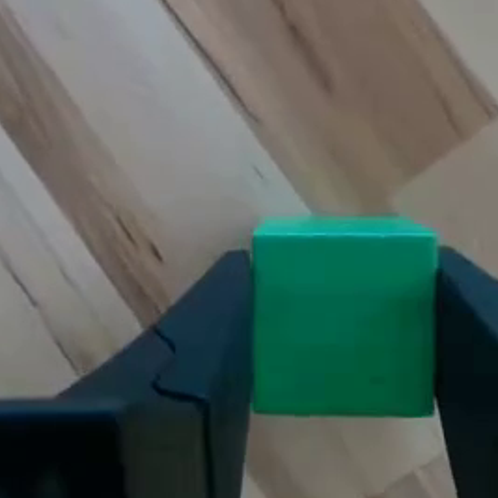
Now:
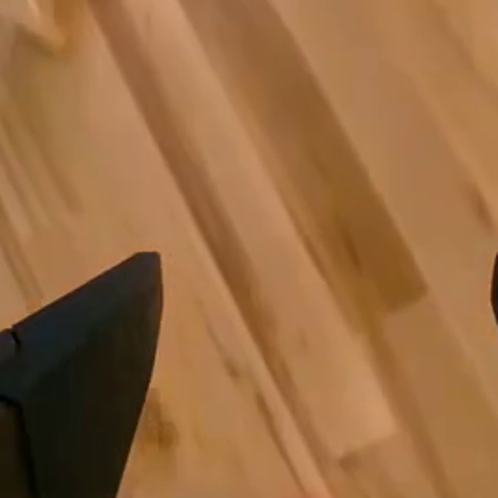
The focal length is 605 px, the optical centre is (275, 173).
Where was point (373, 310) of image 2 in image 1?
[371, 169]
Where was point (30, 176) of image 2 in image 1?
out of view
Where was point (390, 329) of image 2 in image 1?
[417, 206]
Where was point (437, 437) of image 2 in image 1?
out of view
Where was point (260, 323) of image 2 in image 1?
[115, 242]
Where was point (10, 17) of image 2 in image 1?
out of view
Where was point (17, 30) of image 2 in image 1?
out of view
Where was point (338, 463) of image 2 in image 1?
out of view
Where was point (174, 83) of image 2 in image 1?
out of view
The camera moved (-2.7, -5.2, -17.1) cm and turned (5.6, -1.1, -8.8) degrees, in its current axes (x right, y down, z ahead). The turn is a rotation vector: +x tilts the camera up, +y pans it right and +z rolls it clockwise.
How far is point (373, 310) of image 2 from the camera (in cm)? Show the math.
Match in image 1: (371, 169)
Lens distortion: small
Without the rotation = (371, 169) rotated by (-5.6, 1.1, 8.8) degrees = (378, 244)
Parallax in y = 244 - 310 = -66 px
Pixels from centre = 244 - 173 = 71 px
Depth = (focal length × move down - pixels from centre × move ahead) / parallax = (605 × (-5.2) - 71 × (-17.1)) / (-66) = (-3146 - (-1214.1)) / (-66) = -1931.9 / (-66) = 29.3 cm
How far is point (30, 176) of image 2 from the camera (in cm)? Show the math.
Match in image 1: out of view, so can't triangulate
Estimated depth ≈ 31.8 cm
